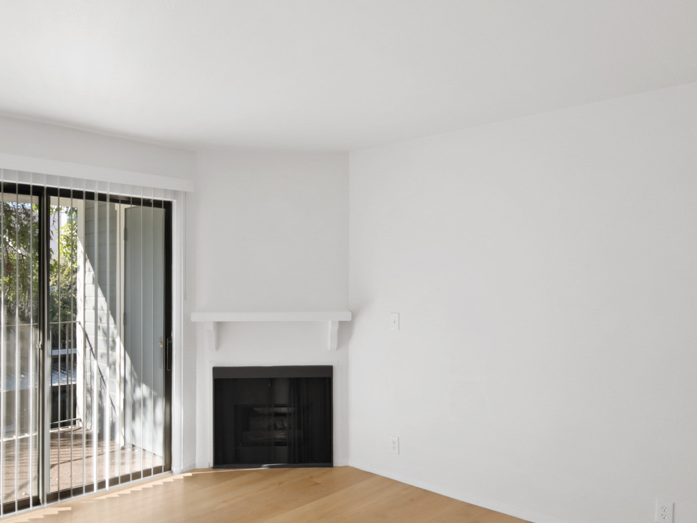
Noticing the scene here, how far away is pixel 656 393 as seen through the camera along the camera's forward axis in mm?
2979

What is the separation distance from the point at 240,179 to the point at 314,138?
0.71m

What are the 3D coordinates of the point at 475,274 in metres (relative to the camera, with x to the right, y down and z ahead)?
(0.80, 0.09, 3.68)

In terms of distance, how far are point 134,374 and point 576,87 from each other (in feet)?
10.8

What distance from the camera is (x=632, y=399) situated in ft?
10.0

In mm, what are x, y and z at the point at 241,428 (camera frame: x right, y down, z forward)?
(-828, 1285, 4252)

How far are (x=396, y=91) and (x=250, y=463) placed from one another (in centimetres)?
290

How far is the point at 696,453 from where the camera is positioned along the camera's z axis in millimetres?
2847

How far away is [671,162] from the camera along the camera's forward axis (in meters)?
2.97

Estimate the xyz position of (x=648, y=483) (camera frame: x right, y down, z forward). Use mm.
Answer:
(1559, 1164, 2982)

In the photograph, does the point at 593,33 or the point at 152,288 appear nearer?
the point at 593,33

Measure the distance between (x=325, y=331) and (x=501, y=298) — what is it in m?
1.41

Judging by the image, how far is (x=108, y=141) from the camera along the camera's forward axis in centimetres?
376

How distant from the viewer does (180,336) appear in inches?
162

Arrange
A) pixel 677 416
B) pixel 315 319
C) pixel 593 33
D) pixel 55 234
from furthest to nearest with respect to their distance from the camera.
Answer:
pixel 315 319
pixel 55 234
pixel 677 416
pixel 593 33

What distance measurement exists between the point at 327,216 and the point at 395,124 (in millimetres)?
1029

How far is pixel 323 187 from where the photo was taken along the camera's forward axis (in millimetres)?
4395

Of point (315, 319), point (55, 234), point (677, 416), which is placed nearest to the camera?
point (677, 416)

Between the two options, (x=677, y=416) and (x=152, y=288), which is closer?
(x=677, y=416)

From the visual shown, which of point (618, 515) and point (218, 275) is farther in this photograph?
point (218, 275)

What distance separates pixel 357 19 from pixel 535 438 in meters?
2.55

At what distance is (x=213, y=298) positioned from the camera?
4.20m

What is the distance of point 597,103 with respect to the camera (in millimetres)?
3214
